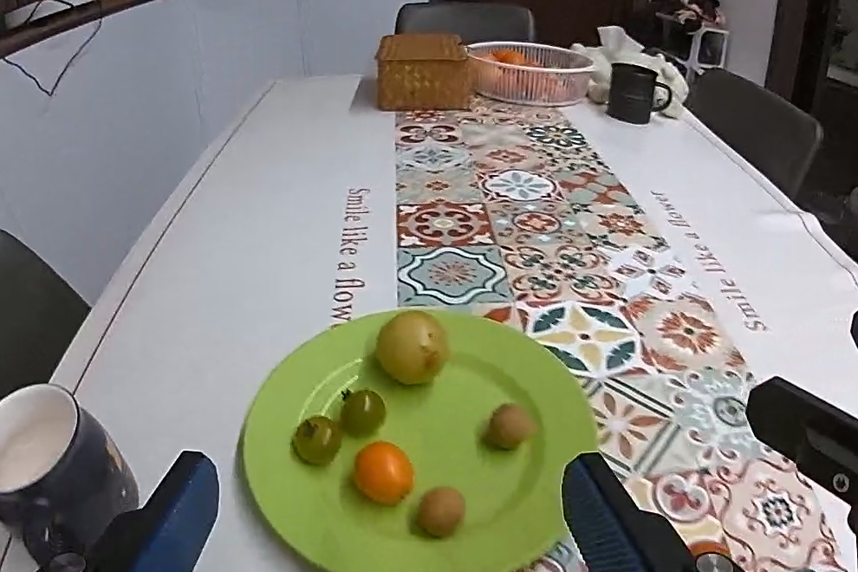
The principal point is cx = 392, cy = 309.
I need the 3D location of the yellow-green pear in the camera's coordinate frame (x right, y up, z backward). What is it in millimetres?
(14, -17, -345)
